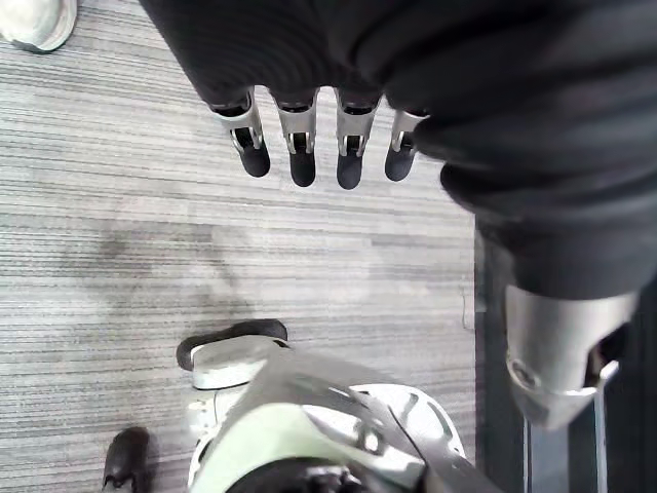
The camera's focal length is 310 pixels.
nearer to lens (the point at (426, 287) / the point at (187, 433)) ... The point at (187, 433).
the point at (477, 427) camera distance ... 703mm.
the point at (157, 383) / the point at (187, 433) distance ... 101mm.
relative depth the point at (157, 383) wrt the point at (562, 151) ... 467mm.
